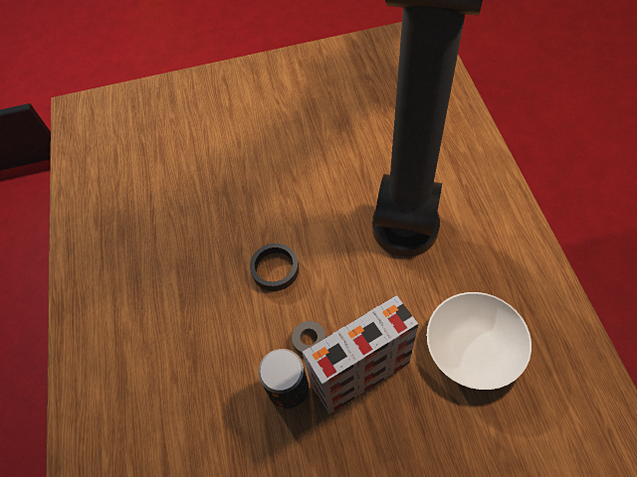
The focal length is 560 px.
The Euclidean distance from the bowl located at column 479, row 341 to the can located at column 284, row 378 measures 36.8 cm.
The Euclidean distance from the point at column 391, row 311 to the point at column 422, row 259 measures 28.0 cm.
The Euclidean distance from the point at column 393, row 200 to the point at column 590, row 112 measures 147.3 cm.
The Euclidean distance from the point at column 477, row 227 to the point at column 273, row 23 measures 173.0 cm.
